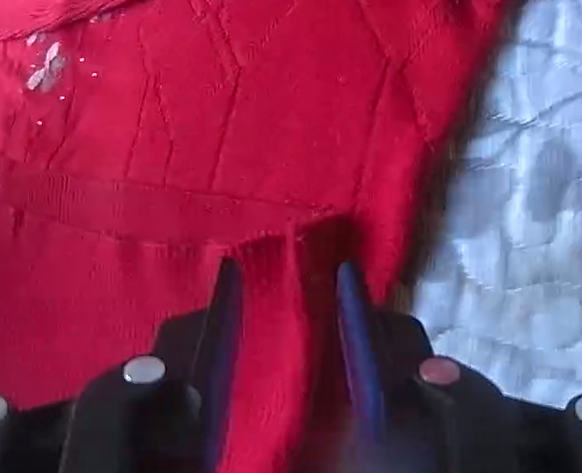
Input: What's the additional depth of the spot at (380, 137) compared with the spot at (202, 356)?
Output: 3.0 in.
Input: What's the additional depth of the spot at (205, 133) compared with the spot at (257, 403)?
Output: 1.0 in.
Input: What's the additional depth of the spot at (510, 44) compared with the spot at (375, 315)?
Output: 2.0 in.
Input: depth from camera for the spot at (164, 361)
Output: 3.3 in.
